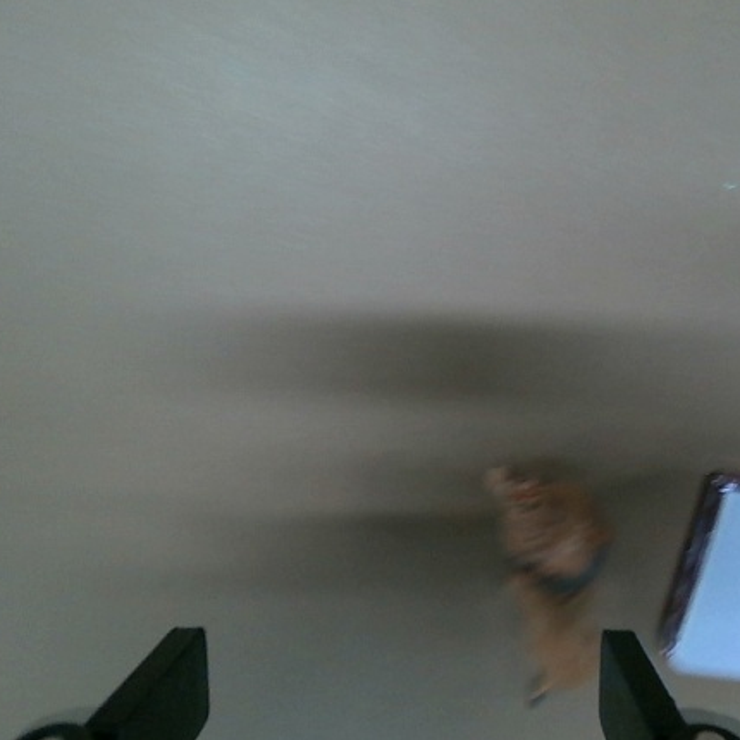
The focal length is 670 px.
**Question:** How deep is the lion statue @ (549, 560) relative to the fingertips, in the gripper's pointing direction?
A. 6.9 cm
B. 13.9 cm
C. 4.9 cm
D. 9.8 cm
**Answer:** C

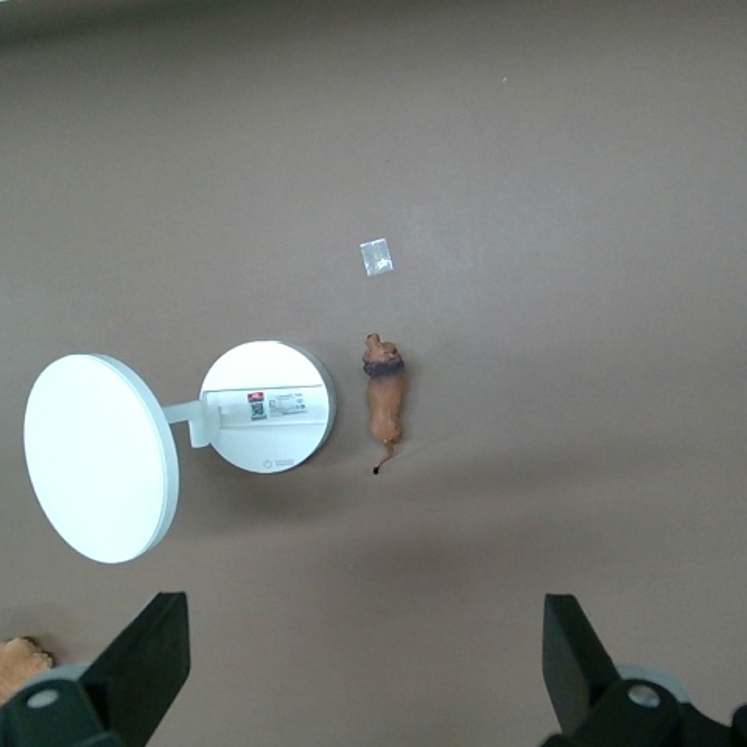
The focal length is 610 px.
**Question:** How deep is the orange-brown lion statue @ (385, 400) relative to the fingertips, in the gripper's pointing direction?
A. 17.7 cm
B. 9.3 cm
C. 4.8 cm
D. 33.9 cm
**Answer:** D

